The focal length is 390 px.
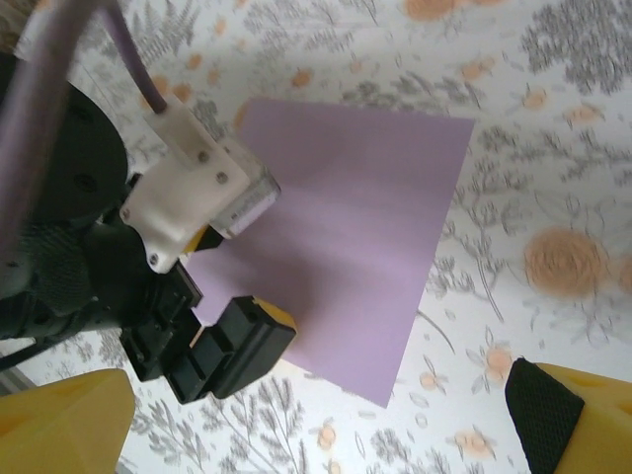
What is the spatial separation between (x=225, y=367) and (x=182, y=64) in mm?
330

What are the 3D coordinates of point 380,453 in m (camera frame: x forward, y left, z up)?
(0.231, -0.037, -0.131)

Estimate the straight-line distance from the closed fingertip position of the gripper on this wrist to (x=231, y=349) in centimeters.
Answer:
12.4

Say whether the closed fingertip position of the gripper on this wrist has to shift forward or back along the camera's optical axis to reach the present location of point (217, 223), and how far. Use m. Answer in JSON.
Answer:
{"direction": "forward", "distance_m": 0.116}

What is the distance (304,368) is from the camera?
0.868ft

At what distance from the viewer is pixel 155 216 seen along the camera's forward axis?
199 mm

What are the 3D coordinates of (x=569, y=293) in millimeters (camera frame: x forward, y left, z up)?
(210, -138, -31)

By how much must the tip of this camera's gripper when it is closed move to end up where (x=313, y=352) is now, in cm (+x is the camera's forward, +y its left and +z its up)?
(17.1, 0.5, -4.4)

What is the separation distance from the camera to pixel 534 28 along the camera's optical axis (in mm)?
254

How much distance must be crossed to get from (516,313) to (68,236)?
219 millimetres

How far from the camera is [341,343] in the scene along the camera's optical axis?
0.847ft

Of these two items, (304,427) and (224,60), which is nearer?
(304,427)

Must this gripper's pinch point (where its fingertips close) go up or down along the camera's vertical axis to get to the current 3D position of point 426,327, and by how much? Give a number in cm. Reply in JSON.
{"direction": "down", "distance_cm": 2.0}

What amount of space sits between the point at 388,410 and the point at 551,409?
17.2cm

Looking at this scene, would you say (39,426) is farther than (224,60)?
No

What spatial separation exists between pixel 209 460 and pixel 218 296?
0.119 meters

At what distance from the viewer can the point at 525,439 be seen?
0.088m

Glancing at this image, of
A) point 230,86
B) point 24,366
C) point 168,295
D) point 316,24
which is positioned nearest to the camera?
point 168,295

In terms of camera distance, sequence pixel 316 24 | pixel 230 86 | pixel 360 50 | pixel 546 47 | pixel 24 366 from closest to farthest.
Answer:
pixel 546 47 < pixel 360 50 < pixel 316 24 < pixel 230 86 < pixel 24 366

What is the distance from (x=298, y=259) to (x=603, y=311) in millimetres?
188

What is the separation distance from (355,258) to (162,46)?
13.40 inches

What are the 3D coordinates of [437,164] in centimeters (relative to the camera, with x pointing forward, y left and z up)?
(26.0, -8.0, 4.9)

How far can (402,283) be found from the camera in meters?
0.251

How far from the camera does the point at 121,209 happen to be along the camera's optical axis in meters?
0.213

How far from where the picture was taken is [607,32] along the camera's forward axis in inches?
9.21

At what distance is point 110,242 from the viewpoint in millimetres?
189

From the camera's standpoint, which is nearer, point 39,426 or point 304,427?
point 39,426
